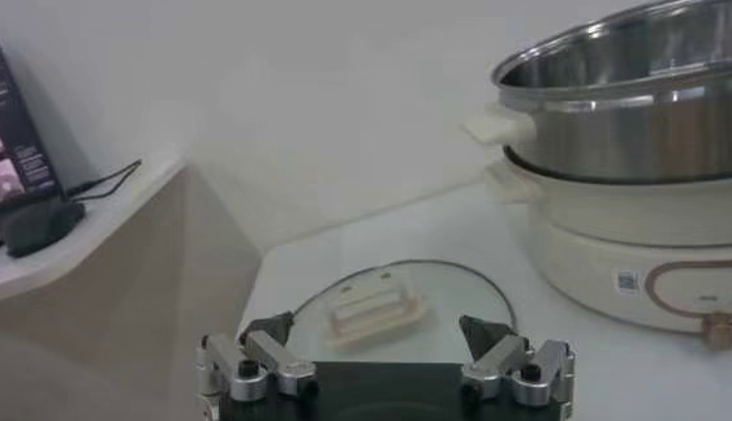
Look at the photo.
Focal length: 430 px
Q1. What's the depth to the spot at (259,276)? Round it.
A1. 68 cm.

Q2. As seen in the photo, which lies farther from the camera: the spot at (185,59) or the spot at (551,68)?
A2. The spot at (185,59).

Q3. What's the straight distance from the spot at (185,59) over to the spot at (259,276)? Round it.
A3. 35 cm.

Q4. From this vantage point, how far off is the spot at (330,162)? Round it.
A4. 71 cm.

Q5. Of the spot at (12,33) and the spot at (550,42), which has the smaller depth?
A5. The spot at (550,42).

